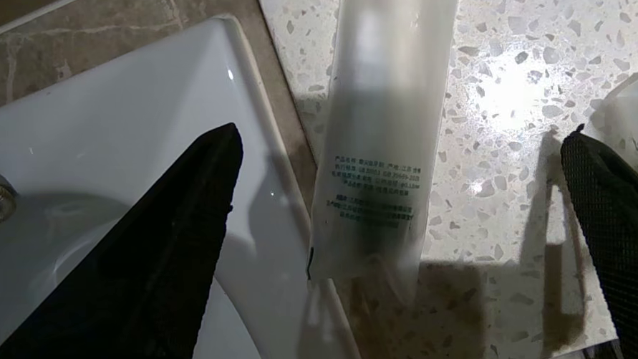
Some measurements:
- depth order the spot at x=636, y=203 vs the spot at x=577, y=278 - farther: The spot at x=577, y=278
- d(the spot at x=498, y=342, the spot at x=577, y=278): 31 millimetres
- the spot at x=636, y=203–the spot at x=530, y=238 distance: 43 millimetres
- depth to the spot at x=498, y=342: 140 millimetres
- direct distance the spot at x=456, y=159–the spot at x=377, y=174: 25 millimetres
- depth of the spot at x=456, y=159: 136 millimetres
- the spot at x=556, y=183 depth from viewpoint: 130 millimetres
